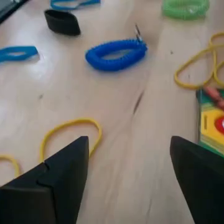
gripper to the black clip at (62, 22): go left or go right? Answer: left
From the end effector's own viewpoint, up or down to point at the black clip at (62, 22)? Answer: up
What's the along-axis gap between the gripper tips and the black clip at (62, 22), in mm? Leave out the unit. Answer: 169
